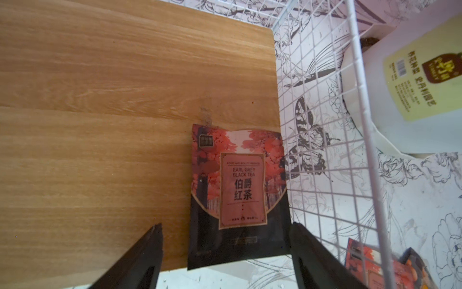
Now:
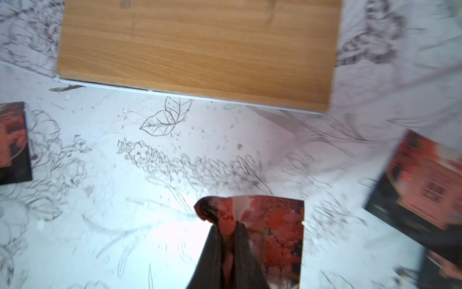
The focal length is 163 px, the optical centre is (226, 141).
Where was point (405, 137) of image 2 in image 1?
[349, 248]
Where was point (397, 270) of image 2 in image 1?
out of view
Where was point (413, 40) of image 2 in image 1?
[334, 149]
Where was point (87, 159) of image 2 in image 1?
out of view
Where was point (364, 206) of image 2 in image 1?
out of view
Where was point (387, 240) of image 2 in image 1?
out of view
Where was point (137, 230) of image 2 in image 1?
out of view
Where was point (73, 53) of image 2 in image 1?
out of view
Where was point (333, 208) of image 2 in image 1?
out of view
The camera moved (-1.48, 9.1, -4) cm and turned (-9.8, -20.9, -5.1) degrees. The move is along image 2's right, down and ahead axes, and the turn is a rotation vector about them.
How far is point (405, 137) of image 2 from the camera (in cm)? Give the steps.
In image 1: (349, 248)
Lens distortion: small, but non-square pixels can throw off triangulation
Depth ≈ 16.4 cm
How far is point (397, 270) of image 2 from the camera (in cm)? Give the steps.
In image 1: out of view, so can't triangulate
Depth ≈ 16.4 cm
